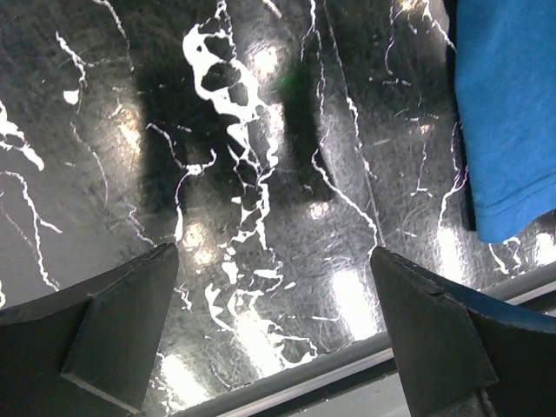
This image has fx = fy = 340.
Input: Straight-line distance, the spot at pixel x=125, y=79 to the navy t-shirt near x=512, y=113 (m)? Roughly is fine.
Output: Around 0.18 metres, point to point.
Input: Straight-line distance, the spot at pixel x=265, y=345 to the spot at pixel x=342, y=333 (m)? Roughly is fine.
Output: Around 0.05 metres, point to point.
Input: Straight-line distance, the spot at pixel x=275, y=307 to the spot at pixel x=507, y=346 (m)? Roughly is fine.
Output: Around 0.15 metres, point to point.
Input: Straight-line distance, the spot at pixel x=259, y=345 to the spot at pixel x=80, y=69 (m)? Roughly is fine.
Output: Around 0.17 metres, point to point.
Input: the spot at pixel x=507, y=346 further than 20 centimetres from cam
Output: nope
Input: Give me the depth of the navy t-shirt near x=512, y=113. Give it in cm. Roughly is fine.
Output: I'd say 17 centimetres.
